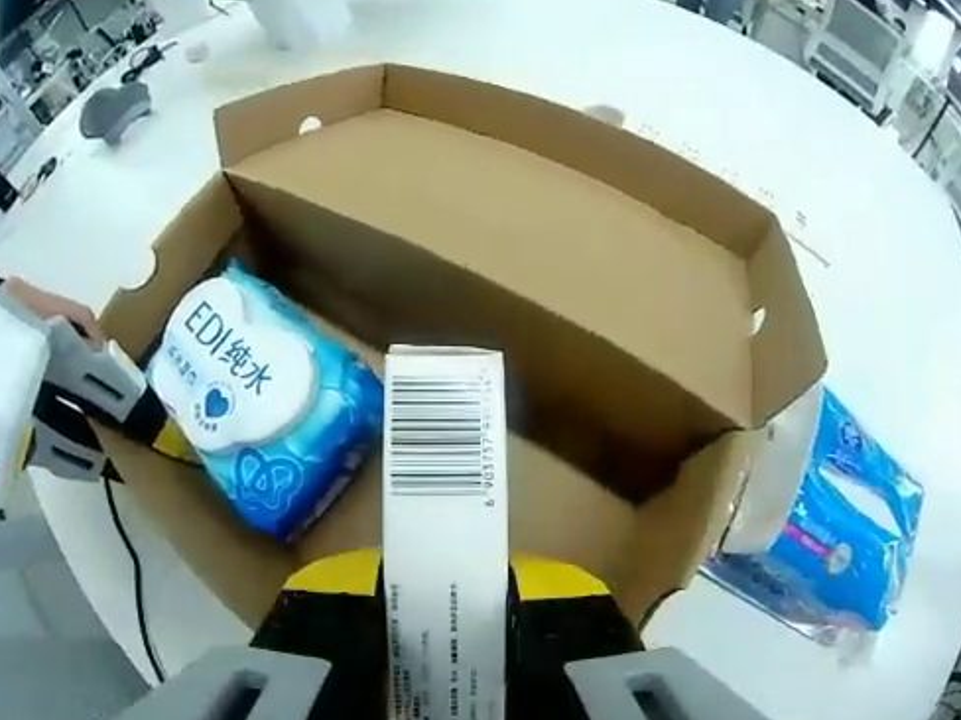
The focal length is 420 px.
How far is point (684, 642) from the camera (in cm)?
15.6
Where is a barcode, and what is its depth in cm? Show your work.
Pixel: (438, 414)
Edge pixels: (439, 374), (439, 494)
Apparent size = 494 - 374 = 120 px
Real size ~ 3.0 cm
Depth = focal length * real size / apparent size = 420 * 3.0 / 120 = 10.5 cm
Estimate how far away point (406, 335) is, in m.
0.221
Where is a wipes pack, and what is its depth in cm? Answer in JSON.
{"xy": [276, 408], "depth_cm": 16.9}
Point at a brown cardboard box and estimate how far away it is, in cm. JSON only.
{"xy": [451, 211], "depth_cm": 17.7}
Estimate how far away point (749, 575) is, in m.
0.161
